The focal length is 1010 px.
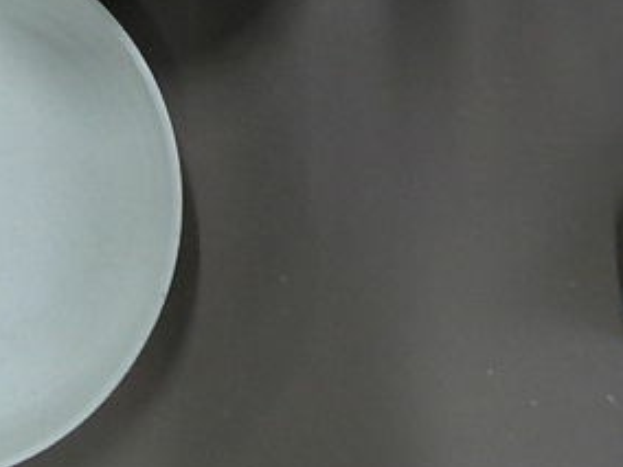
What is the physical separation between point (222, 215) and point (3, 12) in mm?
115

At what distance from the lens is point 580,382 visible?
363 mm

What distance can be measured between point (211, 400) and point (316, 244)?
7.0 centimetres

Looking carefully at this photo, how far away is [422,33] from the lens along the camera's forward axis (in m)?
0.37

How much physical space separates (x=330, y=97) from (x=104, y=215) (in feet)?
0.32

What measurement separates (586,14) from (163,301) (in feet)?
0.60

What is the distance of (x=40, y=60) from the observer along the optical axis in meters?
0.39

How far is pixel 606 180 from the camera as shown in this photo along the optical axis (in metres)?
0.36

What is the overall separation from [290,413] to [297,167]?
91 millimetres

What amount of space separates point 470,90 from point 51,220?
0.541 feet

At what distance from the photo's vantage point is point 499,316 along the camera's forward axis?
1.204 ft

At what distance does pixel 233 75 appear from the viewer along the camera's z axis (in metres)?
0.38

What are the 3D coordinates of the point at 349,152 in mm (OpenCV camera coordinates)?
(14, -30, 374)

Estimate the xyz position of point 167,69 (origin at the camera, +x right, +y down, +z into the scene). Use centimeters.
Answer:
(-5.4, -6.2, 38.5)

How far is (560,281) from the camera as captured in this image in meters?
0.36

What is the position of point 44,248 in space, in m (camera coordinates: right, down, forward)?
(-0.101, 0.006, 0.391)

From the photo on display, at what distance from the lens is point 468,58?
36.7cm

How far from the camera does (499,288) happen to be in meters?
0.37
